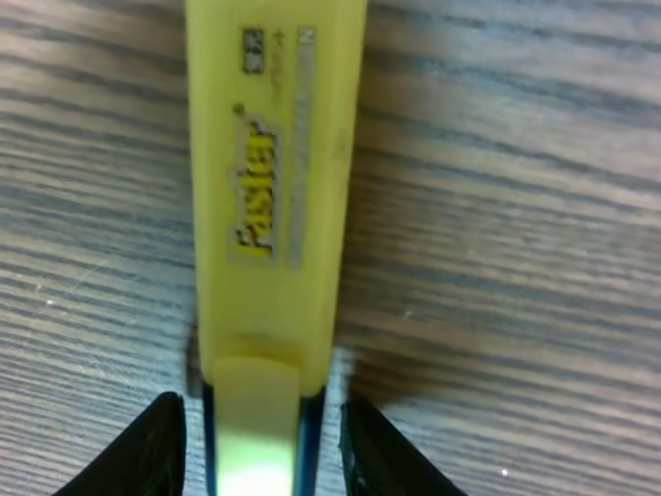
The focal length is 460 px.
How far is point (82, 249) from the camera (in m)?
0.095
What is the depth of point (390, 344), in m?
0.093
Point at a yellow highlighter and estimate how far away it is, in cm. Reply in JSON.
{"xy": [274, 48], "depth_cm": 6.3}
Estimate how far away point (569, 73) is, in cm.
7.1
